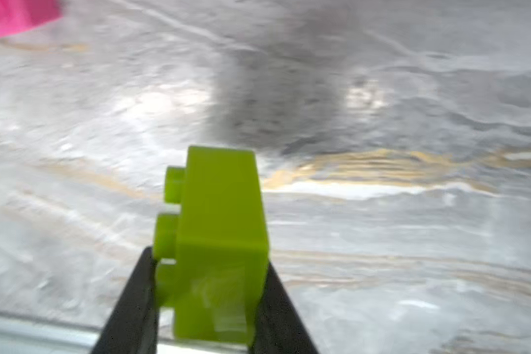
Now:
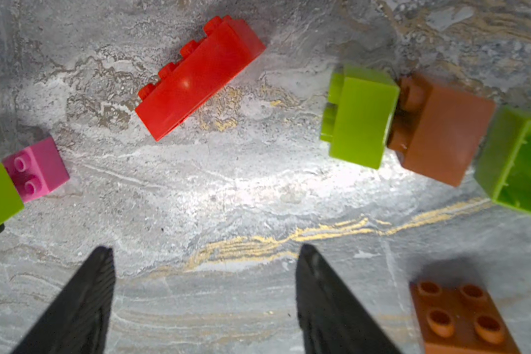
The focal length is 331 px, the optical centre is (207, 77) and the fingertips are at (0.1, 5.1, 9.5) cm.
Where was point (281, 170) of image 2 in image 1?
[527, 44]
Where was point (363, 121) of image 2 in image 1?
out of view
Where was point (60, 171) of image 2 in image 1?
out of view
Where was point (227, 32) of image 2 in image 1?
out of view
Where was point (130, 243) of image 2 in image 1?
[167, 140]
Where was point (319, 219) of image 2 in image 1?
out of view
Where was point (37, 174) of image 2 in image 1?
out of view
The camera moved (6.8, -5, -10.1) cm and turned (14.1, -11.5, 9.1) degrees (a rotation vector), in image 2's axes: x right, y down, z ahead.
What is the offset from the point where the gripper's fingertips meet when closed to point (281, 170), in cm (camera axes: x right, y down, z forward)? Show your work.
In image 1: (527, 44)
Lens distortion: small
With the camera's turn undone = (527, 44) rotated by (-14.1, 11.5, -9.1) degrees = (675, 59)
Parallax in x = 675 - 281 = 394 px
Pixels from centre = 675 - 207 = 468 px
Depth = (focal length * move right - pixels from centre * move ahead) / parallax = (331 * 6.8 - 468 * (-10.1)) / 394 = (2250.8 - (-4726.8)) / 394 = 6977.6 / 394 = 17.7 cm
Right of the camera ~ 4.0 cm
Down from the camera ~ 4.6 cm
Offset = (right, down, depth) - fingertips = (4.0, 4.6, 17.7) - (0.1, 5.1, 9.5) = (3.9, -0.5, 8.2) cm
If I closed now, would that point be between the fingertips? no
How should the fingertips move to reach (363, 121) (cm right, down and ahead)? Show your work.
In image 1: out of view, so can't triangulate
Depth by eye ~ 12.8 cm
Right of the camera = (x - centre x) * depth / focal length = (363 - 207) * 12.8 / 331 = 6.0 cm
Down from the camera = (y - centre y) * depth / focal length = (121 - 77) * 12.8 / 331 = 1.7 cm
Offset = (right, down, depth) - fingertips = (6.0, 1.7, 12.8) - (0.1, 5.1, 9.5) = (5.9, -3.4, 3.3) cm
If I closed now, would that point be between the fingertips? no
